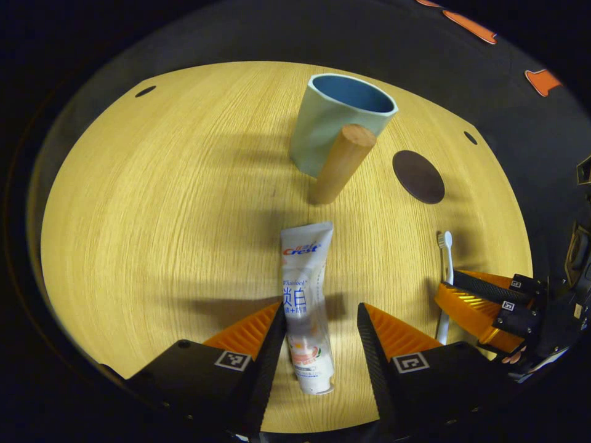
| point 209,354 distance from viewpoint (cm) | 7 |
| closer: point 377,82 or point 381,312 | point 381,312 |
| dist point 230,318 to point 209,354 (cm) | 9 |
| 3D dist point 381,312 to point 263,351 (cm) | 8 |
| point 230,318 depth value (cm) | 15 |
| point 217,330 depth from viewpoint (cm) | 14 |
| point 263,351 depth from viewpoint (cm) | 8 |
| point 398,351 depth estimate (cm) | 7 |
